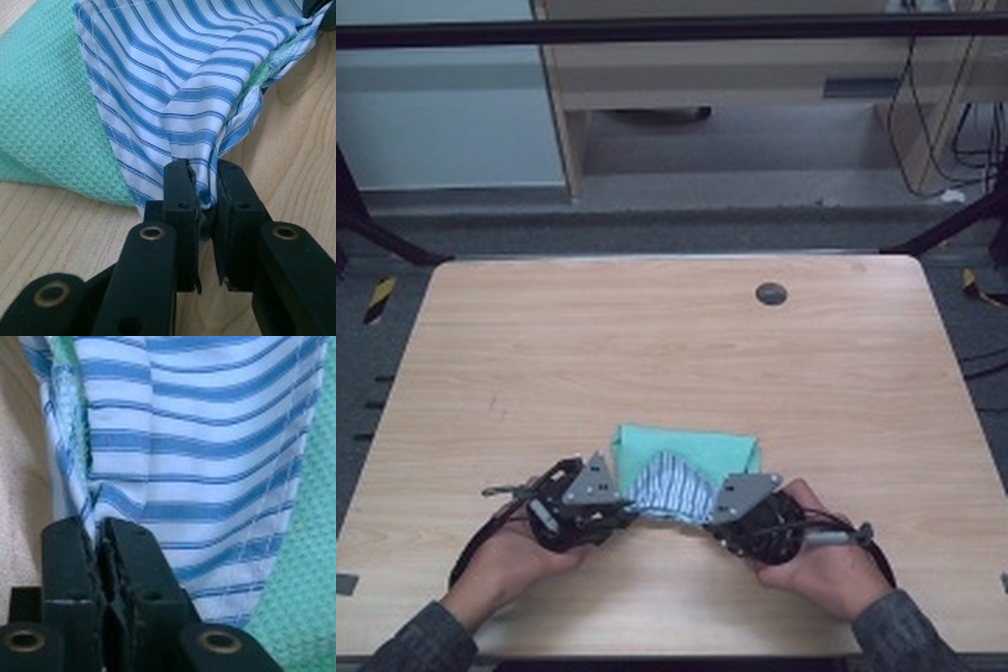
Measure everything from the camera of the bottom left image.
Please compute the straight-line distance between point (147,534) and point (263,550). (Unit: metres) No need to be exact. The real-world distance between point (147,534) and point (263,550) is approximately 0.03 m.
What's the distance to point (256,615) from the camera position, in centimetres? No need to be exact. Seen from the camera, point (256,615) lies at a depth of 11 cm.
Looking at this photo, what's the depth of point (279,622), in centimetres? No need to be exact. Measured from the camera, point (279,622) is 11 cm away.
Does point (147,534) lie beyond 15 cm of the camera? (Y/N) N
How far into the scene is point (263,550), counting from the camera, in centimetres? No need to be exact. The depth of point (263,550) is 11 cm.
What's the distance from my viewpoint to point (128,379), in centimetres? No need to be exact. Looking through the camera, point (128,379) is about 10 cm away.
